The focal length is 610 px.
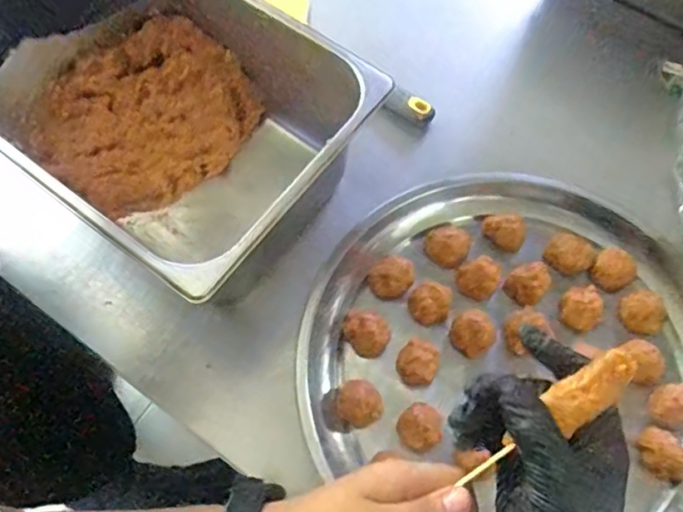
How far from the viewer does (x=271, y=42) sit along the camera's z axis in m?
0.672

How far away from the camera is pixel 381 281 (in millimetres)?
581

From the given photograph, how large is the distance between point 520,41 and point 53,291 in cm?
64.1

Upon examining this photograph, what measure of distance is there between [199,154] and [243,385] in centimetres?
24.8

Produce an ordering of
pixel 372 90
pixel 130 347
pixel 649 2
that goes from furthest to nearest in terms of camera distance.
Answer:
1. pixel 649 2
2. pixel 130 347
3. pixel 372 90

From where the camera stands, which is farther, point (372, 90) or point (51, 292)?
point (51, 292)

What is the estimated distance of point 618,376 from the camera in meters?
0.321

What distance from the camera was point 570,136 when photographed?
750 mm

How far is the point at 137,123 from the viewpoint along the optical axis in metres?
0.625

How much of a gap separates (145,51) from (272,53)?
13.4 centimetres

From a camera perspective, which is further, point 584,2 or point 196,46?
point 584,2

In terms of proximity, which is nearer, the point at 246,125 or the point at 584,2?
the point at 246,125

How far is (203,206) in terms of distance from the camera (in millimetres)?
671

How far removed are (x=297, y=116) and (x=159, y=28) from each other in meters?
0.175

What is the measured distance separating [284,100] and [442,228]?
0.241 metres

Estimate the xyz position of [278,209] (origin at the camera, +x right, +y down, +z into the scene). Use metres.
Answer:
(-0.050, -0.038, 0.491)

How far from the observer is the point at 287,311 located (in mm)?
629

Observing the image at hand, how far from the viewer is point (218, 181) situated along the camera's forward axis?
67.4 cm

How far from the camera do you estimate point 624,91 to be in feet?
2.482

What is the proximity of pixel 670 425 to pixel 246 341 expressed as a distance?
402 mm

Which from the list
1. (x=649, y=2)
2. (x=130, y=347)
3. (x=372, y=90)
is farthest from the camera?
(x=649, y=2)

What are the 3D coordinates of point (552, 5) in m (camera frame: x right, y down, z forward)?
(0.273, -0.323, 0.788)

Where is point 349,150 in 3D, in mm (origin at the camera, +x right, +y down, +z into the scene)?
(8, -112, 647)
